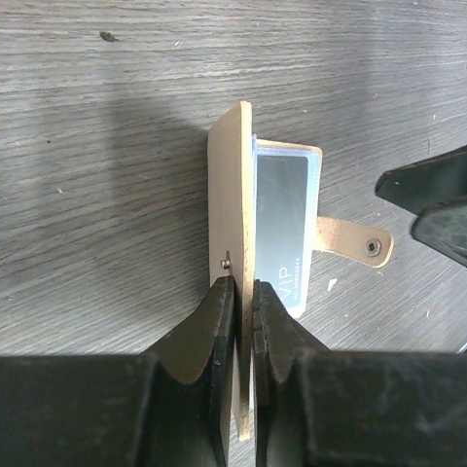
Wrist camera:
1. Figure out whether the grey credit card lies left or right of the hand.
right
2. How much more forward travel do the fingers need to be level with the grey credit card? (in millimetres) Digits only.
82
